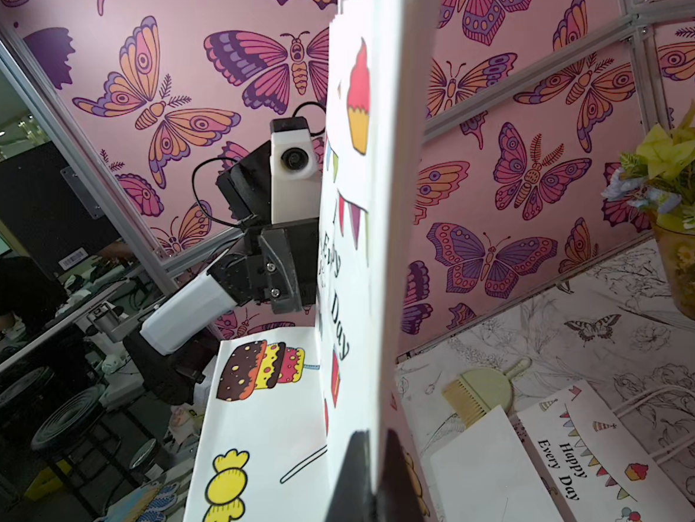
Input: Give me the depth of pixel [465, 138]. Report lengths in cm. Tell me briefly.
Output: Measured from the camera, pixel [465, 138] is 77.0 centimetres away.
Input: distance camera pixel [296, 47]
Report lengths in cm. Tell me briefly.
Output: The distance from the camera to pixel [296, 47] is 70.2 centimetres.
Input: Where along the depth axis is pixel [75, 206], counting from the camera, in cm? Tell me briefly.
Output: From the viewpoint of this photo, pixel [75, 206] is 87.8 centimetres away.
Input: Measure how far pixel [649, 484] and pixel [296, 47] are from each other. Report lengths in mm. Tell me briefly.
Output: The distance from pixel [649, 484] to pixel [296, 47] is 791 millimetres.
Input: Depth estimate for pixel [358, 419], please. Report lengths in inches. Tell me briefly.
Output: Pixel [358, 419] sits 4.5 inches from the camera.
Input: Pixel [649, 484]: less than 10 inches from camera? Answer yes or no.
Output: No.
